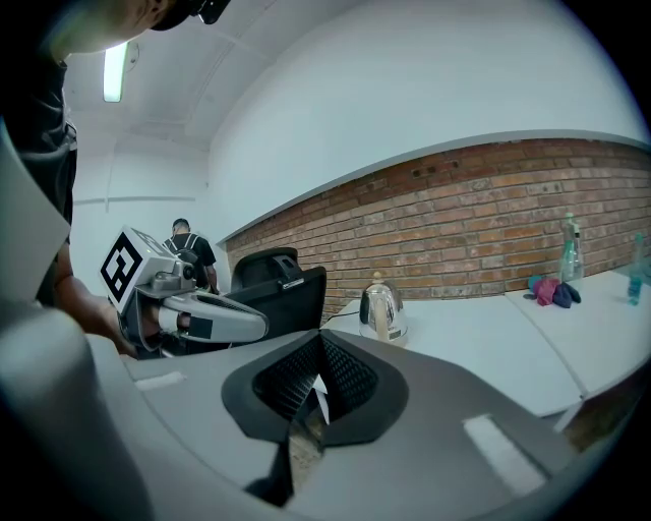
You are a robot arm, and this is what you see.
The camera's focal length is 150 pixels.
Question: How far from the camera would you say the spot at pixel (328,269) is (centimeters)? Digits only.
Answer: 100.7

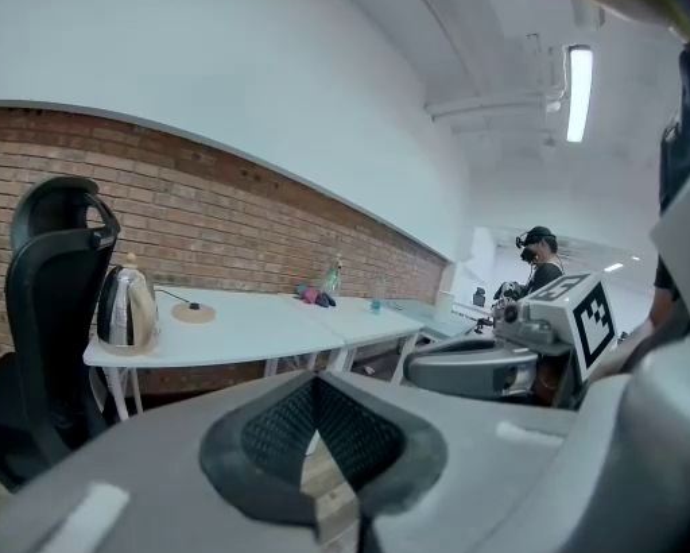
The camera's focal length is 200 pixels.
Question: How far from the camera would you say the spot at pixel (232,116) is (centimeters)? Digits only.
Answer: 65.9

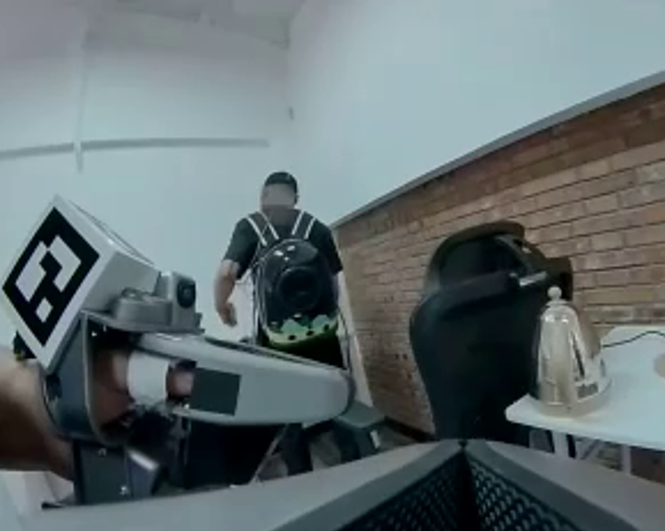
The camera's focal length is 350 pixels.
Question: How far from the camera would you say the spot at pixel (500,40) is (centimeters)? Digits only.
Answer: 100.1

